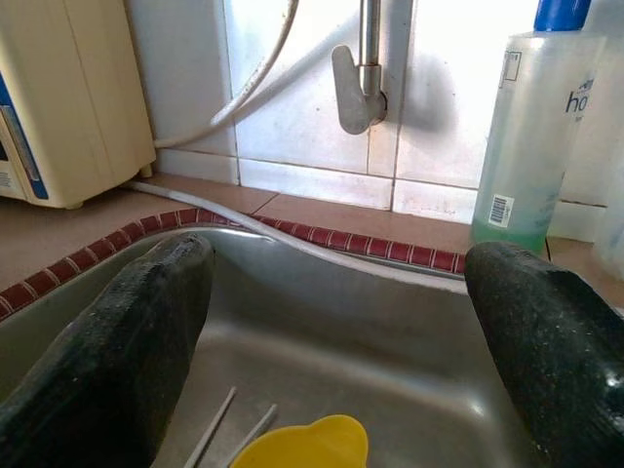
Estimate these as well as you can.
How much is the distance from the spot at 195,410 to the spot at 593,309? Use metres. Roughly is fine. ~0.40 metres
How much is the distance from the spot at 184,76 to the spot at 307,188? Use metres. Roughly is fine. ~0.20 metres
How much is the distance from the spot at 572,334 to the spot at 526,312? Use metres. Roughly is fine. ~0.01 metres
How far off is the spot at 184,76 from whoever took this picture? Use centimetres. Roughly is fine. I'd estimate 45 centimetres.
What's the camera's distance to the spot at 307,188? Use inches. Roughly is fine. Somewhere near 18 inches.
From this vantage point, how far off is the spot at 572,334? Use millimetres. Around 62 millimetres.
